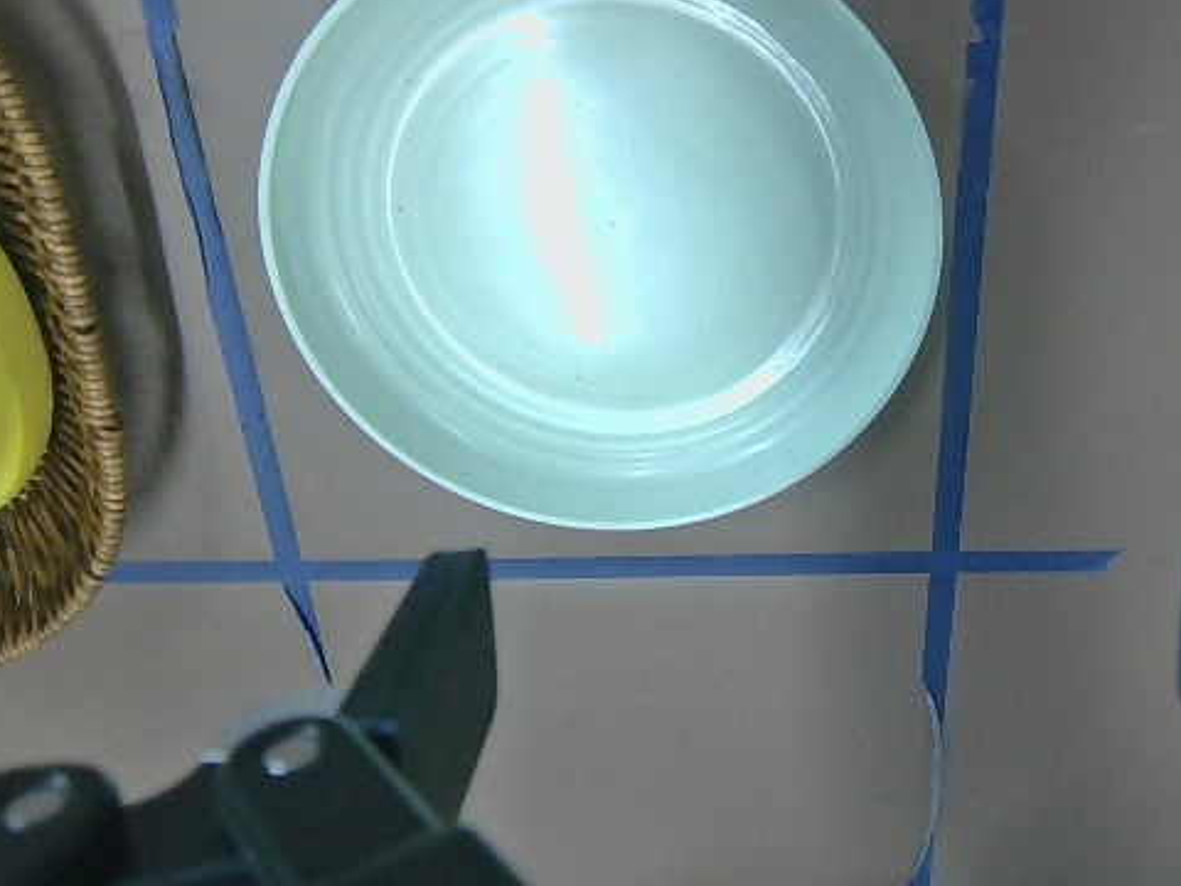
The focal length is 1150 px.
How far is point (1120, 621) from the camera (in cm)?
42.6
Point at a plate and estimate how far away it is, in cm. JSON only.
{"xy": [599, 190], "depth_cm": 34.4}
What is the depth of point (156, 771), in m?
0.463
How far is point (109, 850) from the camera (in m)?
0.093
